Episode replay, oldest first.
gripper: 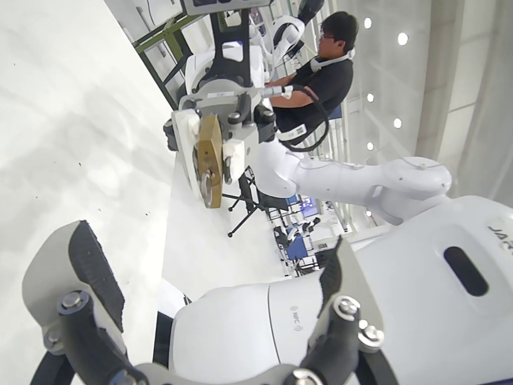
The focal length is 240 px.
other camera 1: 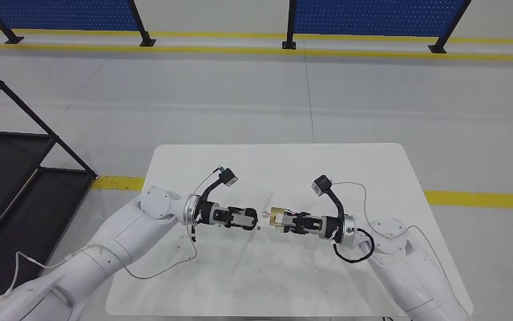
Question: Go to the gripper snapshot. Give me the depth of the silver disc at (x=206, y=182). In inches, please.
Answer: 5

